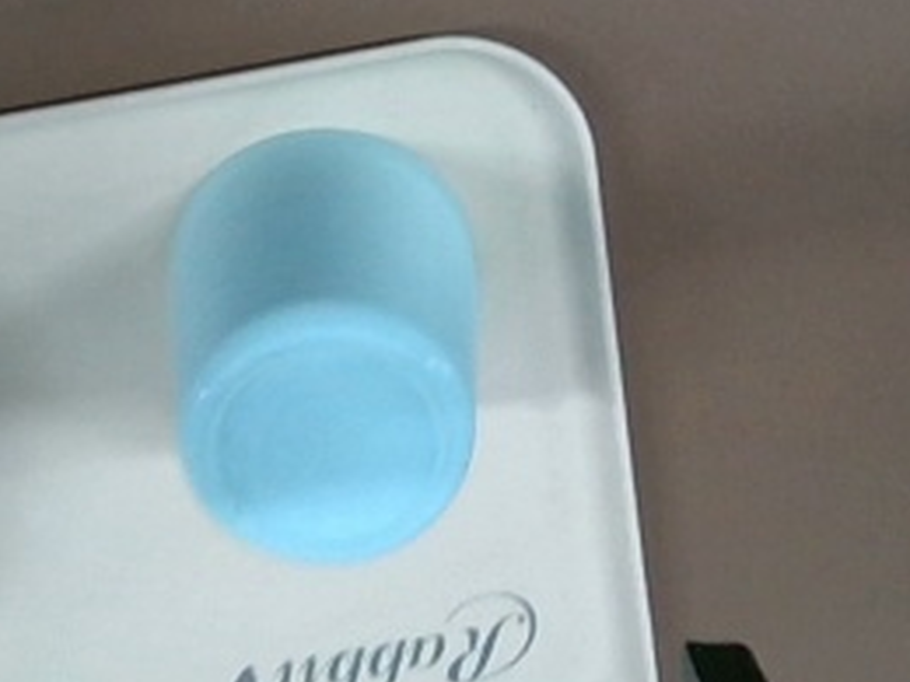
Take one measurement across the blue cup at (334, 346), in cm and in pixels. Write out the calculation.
Real size ≈ 5.8 cm
Edges: (176, 346), (474, 346)
Apparent size = 474 - 176 = 298 px
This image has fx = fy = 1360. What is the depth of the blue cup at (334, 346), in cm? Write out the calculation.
Depth = focal length × real size / apparent size = 1360 × 5.8 / 298 = 26.5 cm
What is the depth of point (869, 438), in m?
0.362
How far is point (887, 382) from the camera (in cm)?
35.8
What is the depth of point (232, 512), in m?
0.257
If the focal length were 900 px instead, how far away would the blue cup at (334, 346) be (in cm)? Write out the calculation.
Depth = focal length × real size / apparent size = 900 × 5.8 / 298 = 17.5 cm
